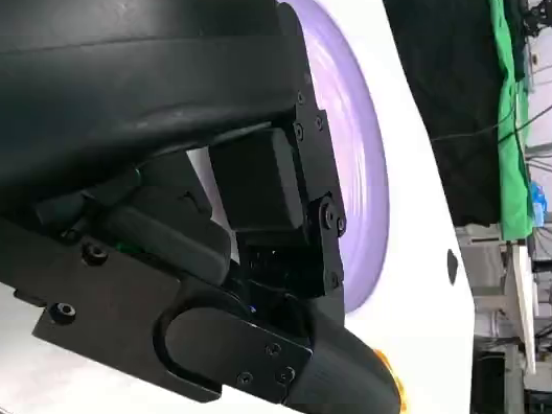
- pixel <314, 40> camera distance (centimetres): 28.2
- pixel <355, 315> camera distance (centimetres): 31.3
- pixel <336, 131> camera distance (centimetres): 30.4
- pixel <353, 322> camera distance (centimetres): 30.8
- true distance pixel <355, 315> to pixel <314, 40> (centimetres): 20.3
